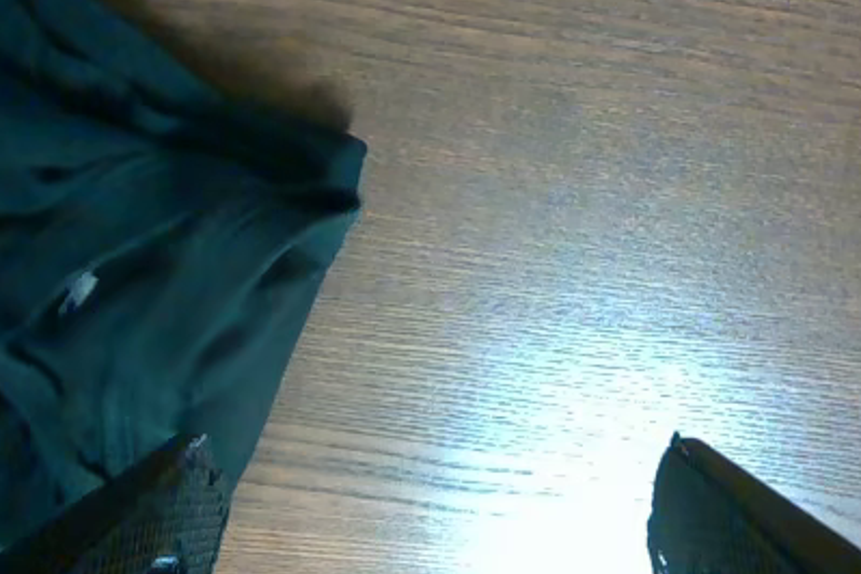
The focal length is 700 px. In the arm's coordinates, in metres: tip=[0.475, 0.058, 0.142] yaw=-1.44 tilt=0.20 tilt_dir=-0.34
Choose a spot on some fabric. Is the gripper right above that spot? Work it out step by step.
Fabric: pixel (52, 227)
Where the gripper would land: (401, 209)
Error right in the picture ≈ -0.111 m
Error up in the picture ≈ -0.002 m
Picture right, in the arm's axes = (cos(yaw), sin(yaw)) = (cos(-1.44), sin(-1.44)) = (0.130, -0.991)
Picture up, in the arm's axes = (-sin(yaw), cos(yaw)) = (0.991, 0.130)
Move = error right × picture right + error up × picture up = -0.111 × (0.130, -0.991) + (-0.002) × (0.991, 0.130) = (-0.016, 0.110) m
Goal = tip + move = (0.475, 0.058) + (-0.016, 0.110) = (0.459, 0.168) m
Distance to move = √((-0.016)² + 0.110²) = 0.111 m
Lined up (within 0.02 m)? 0.111 ≥ 0.02, so no
